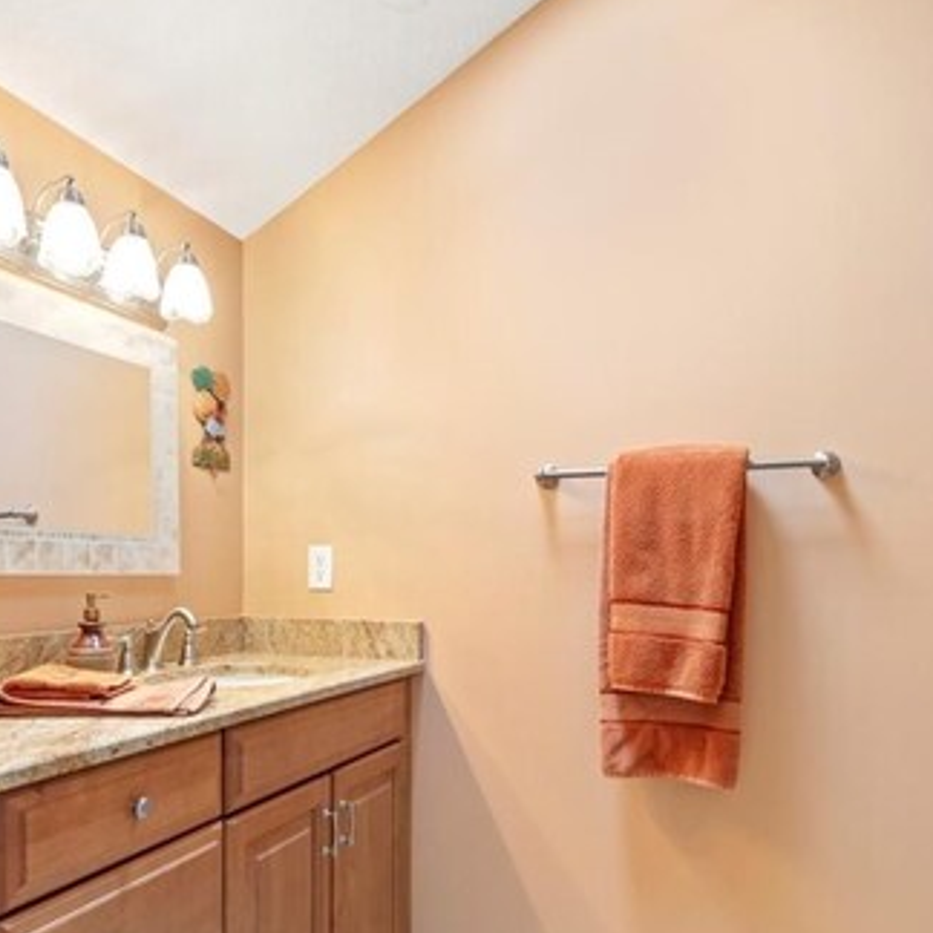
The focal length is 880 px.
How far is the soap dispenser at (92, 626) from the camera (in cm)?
176.2
